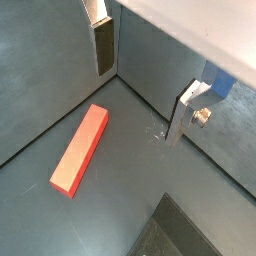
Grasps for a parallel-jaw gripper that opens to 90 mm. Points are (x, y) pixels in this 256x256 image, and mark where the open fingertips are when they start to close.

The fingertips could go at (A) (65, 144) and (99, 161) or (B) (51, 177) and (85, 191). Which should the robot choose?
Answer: A

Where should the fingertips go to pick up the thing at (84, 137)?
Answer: [[69, 141], [99, 154]]

